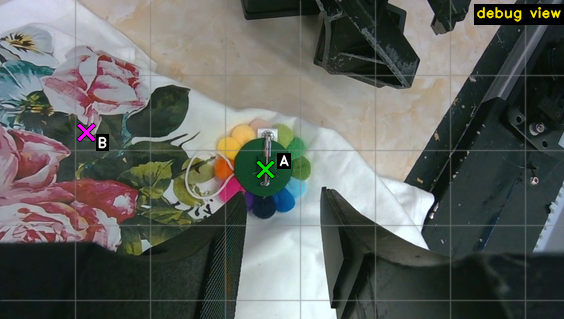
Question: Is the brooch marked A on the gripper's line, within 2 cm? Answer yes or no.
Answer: no

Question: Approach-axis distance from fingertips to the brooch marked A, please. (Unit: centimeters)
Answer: 4.8 cm

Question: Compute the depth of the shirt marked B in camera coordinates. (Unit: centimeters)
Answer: 16.2 cm

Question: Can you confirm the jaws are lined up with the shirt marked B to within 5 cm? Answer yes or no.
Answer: no

